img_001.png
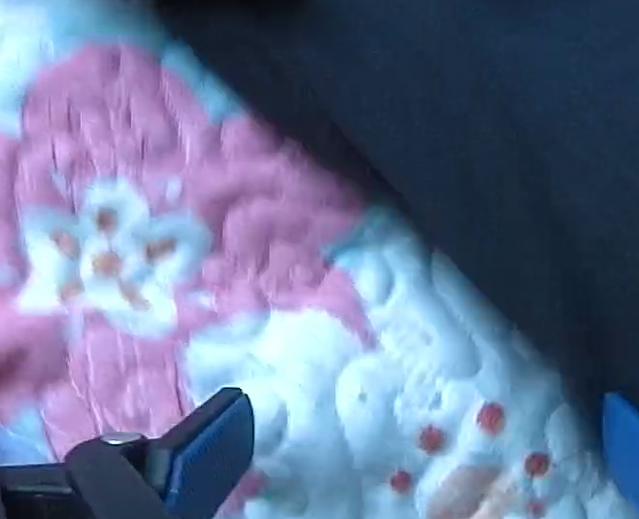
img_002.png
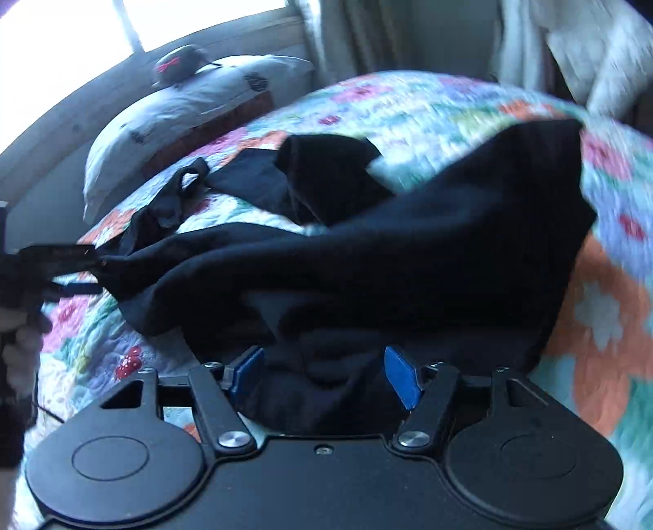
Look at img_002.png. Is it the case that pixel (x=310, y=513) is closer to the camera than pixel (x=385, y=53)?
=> Yes
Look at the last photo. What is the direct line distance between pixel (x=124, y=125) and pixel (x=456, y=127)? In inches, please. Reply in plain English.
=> My estimate is 29.2 in.
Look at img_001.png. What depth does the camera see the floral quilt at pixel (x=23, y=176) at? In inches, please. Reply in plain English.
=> 7.9 in.
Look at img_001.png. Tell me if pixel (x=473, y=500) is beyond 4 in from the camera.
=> Yes
